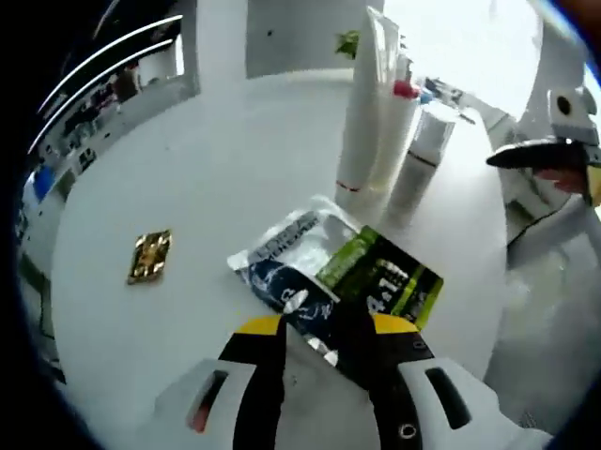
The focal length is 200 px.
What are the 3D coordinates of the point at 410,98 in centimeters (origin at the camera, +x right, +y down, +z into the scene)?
(8.1, -11.6, 13.3)

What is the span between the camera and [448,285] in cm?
15.2

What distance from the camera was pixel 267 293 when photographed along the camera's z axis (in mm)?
142

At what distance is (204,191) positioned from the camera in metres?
0.216

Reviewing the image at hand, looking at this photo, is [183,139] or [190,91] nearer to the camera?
[183,139]

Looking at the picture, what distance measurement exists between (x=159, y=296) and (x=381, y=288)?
199 mm

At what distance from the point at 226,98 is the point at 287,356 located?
0.727 m

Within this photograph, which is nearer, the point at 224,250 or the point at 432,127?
the point at 432,127

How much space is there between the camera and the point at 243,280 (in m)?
0.149

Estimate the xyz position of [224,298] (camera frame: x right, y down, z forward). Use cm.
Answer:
(-7.5, 5.5, 14.0)

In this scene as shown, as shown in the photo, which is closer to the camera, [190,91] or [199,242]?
[199,242]

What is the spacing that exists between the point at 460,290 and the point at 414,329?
0.357 feet

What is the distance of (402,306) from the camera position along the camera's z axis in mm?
139

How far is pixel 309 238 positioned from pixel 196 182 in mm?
181

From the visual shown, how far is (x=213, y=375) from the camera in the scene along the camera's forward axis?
0.052m

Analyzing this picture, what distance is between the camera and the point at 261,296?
141mm

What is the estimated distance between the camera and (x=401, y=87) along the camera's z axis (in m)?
0.129
